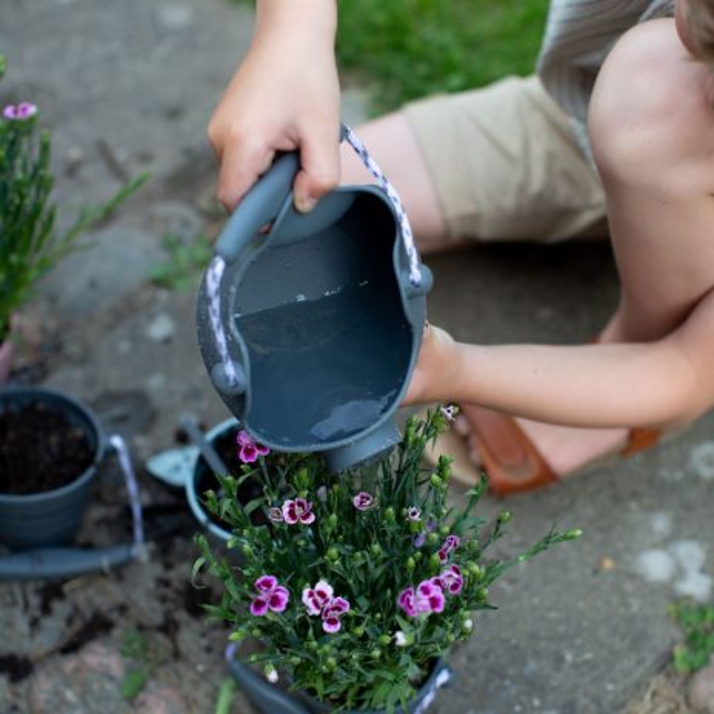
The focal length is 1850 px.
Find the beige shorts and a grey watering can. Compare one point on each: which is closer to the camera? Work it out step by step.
Beige shorts: pixel (508, 165), depth ≈ 139.2 cm
Grey watering can: pixel (314, 316), depth ≈ 105.5 cm
Depths: 105.5 < 139.2
Closer to the camera: grey watering can
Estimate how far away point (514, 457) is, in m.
1.279
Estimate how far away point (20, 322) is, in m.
1.383
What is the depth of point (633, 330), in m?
1.271
